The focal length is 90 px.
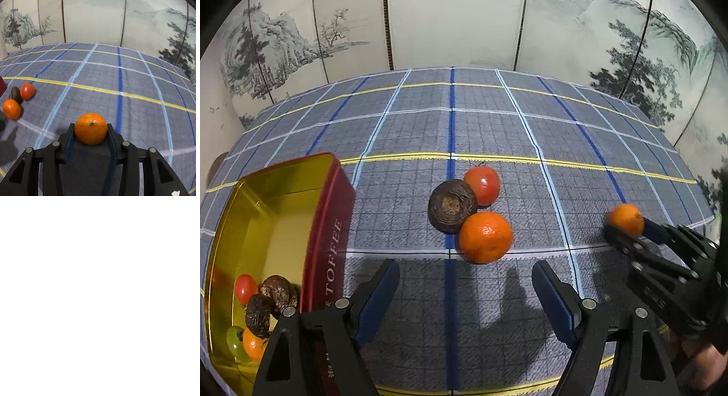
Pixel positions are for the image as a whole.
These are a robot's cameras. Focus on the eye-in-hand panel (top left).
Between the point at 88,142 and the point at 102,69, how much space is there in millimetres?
187

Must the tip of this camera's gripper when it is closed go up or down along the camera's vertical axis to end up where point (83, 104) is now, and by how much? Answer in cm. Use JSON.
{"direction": "up", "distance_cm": 3.1}

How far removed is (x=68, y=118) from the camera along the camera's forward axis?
0.438 ft

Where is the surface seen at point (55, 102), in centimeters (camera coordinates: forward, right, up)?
(15.2, -7.5, -0.8)

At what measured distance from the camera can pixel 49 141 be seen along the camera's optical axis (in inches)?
4.16

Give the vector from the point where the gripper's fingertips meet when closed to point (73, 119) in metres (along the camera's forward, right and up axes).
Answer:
(0.007, -0.028, 0.010)

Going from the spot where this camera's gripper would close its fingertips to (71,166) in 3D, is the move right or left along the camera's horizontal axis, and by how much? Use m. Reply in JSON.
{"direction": "left", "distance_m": 0.021}

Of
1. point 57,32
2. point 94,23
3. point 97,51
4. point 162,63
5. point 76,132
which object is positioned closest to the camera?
point 76,132

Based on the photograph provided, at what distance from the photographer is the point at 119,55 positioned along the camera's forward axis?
1.051 feet

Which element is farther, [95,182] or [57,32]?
[57,32]

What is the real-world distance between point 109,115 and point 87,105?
4.0cm

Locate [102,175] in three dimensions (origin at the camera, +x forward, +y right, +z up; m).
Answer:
(0.083, 0.008, -0.093)

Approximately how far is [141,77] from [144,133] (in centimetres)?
15.4

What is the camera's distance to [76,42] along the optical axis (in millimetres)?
703

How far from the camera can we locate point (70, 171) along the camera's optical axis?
0.082 metres

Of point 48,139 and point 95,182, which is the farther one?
point 48,139

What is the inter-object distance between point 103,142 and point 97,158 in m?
0.023

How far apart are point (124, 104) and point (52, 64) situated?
0.781 ft

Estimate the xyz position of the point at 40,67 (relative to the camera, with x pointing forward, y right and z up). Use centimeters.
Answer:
(23.9, -17.8, 10.0)

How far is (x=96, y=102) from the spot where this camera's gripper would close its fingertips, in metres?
0.047

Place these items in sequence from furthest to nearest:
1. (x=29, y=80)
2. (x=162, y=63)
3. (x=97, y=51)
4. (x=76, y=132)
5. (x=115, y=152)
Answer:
(x=162, y=63)
(x=97, y=51)
(x=29, y=80)
(x=76, y=132)
(x=115, y=152)

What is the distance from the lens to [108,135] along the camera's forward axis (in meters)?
0.097

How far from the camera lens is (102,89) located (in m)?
0.181

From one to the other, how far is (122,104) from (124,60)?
0.634ft

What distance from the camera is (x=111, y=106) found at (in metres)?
0.155

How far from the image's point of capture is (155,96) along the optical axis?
18.2cm
